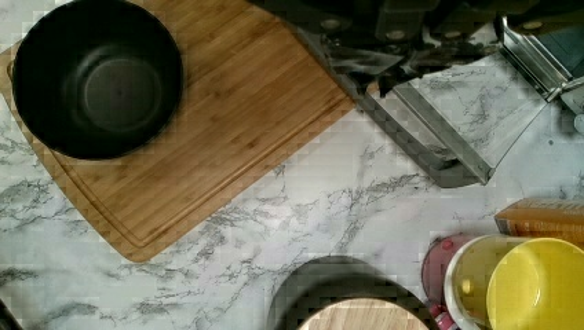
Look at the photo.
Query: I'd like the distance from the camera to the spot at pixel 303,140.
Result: 51.2 cm
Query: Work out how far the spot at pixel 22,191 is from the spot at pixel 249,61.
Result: 30.7 cm
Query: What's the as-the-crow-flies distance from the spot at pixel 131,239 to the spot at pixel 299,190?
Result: 20.1 cm
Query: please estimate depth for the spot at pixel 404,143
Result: 49.7 cm
